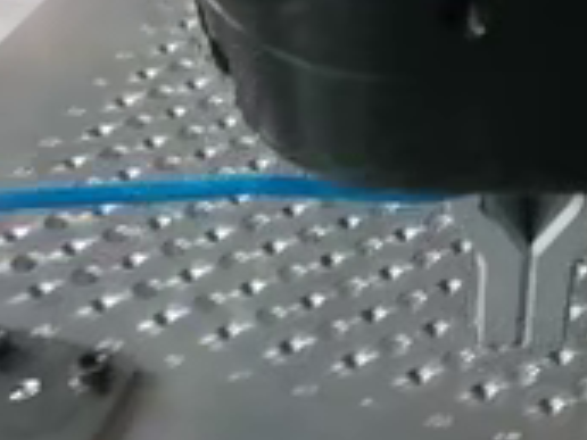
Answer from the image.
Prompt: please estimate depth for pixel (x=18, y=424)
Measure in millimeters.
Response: 289 millimeters

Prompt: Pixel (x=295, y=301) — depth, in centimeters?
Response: 32.8 centimeters

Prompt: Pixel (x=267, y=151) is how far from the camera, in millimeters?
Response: 385 millimeters

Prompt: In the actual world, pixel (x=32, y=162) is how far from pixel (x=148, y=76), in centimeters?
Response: 6.7 centimeters

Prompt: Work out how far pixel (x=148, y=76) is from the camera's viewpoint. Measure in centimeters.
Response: 42.7 centimeters

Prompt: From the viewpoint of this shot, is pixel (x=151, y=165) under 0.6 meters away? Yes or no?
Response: yes

